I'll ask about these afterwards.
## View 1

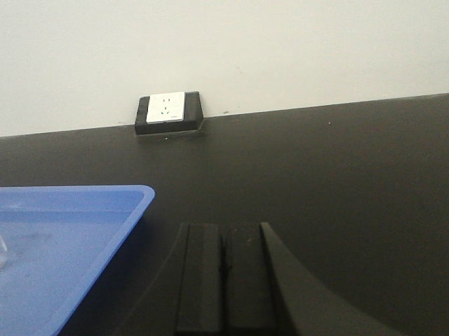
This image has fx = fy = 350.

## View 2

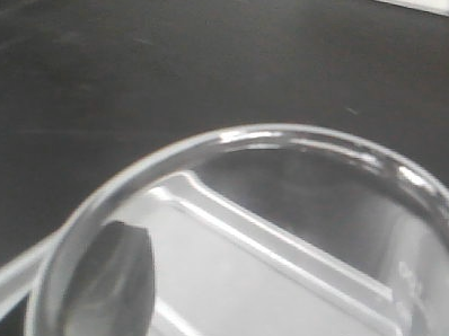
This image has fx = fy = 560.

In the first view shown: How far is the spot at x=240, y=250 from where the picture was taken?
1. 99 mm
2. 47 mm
1. 99 mm
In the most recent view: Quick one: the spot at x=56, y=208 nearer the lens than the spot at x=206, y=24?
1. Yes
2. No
1. Yes
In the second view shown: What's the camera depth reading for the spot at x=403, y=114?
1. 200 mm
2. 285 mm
2. 285 mm
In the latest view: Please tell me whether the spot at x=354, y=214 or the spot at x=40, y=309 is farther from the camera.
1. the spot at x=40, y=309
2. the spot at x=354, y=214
2. the spot at x=354, y=214
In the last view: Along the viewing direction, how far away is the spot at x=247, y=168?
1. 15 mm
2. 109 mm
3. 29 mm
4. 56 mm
2. 109 mm
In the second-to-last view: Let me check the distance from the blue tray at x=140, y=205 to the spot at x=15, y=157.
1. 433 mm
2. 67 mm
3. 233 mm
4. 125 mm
1. 433 mm
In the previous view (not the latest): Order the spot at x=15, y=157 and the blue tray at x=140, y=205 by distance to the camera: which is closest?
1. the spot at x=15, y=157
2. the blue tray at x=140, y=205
2. the blue tray at x=140, y=205
